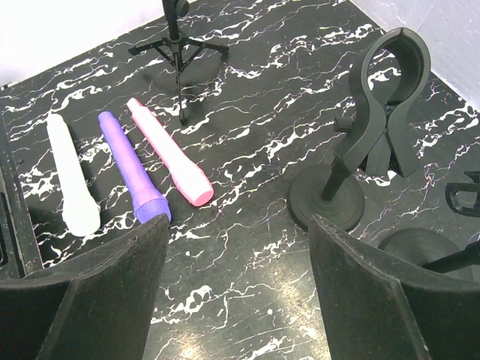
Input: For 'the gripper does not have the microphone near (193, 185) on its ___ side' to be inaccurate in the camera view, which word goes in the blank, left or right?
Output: left
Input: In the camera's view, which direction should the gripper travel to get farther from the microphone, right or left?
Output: right
